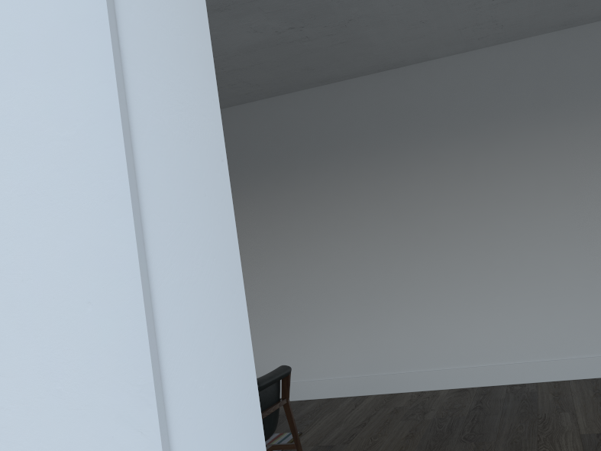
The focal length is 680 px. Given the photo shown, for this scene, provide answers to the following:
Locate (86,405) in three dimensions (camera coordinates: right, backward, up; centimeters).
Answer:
(-46, -148, -39)

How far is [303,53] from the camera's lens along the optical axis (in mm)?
5945

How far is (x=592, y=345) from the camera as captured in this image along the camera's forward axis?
20.3 ft

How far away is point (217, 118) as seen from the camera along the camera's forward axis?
53.5 inches

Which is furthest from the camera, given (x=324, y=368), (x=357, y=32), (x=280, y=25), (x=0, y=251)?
(x=324, y=368)

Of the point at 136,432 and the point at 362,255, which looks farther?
the point at 362,255

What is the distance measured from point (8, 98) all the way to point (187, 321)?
2.60ft

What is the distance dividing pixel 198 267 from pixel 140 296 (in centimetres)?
30

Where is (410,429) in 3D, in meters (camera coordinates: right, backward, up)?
(0.86, -5.30, -1.60)

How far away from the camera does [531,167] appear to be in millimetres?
6387

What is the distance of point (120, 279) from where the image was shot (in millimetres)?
1452

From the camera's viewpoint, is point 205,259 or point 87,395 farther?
point 87,395

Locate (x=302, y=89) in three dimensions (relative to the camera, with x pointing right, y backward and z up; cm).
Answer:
(2, -711, 143)

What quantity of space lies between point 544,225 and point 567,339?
1.06 meters

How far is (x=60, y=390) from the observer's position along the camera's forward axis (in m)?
1.50

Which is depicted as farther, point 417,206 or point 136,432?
point 417,206

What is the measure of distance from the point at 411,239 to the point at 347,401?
5.66 ft

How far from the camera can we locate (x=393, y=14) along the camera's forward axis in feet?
17.3

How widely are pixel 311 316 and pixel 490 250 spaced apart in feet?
6.36

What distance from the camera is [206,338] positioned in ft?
3.86

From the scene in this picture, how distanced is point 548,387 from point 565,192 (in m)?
1.79

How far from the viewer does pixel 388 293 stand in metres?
6.83

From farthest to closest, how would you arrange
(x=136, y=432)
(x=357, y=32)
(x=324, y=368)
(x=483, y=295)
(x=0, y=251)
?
(x=324, y=368)
(x=483, y=295)
(x=357, y=32)
(x=0, y=251)
(x=136, y=432)
